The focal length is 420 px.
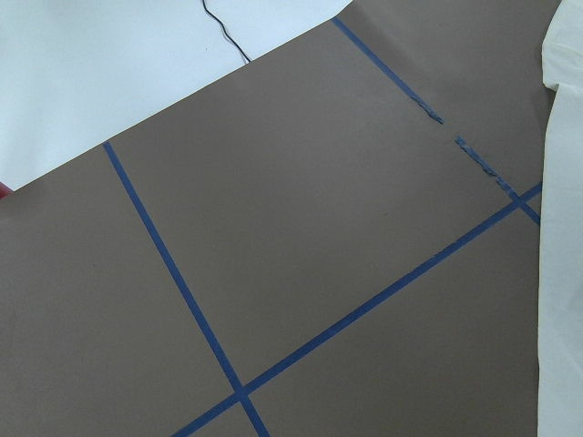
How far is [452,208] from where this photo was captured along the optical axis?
0.52 meters

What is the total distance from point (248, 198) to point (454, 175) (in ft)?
0.87

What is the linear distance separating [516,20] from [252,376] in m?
0.64

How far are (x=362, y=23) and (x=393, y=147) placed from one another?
234 mm

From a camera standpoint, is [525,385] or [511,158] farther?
[511,158]

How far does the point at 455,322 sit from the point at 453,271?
0.06m

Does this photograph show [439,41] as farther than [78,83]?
No

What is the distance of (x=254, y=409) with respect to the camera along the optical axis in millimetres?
449

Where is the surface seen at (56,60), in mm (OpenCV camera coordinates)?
(-454, -310, 815)

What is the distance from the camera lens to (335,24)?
0.67 metres

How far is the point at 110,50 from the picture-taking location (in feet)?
2.67

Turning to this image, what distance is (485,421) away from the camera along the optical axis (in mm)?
427

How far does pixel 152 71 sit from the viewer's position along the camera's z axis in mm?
782

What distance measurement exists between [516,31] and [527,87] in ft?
0.36

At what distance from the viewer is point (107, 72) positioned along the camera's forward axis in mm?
791

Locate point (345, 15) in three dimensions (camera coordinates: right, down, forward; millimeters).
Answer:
(86, -327, 675)

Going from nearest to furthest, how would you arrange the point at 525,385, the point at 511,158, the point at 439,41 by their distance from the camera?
the point at 525,385, the point at 511,158, the point at 439,41

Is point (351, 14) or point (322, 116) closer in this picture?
point (322, 116)

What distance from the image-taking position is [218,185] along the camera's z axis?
22.29 inches

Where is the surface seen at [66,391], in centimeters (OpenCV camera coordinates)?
(-25.2, 19.1, 47.2)

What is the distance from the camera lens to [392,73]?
0.62 meters

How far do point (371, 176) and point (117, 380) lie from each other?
389mm

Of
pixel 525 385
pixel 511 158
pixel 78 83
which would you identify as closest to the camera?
pixel 525 385
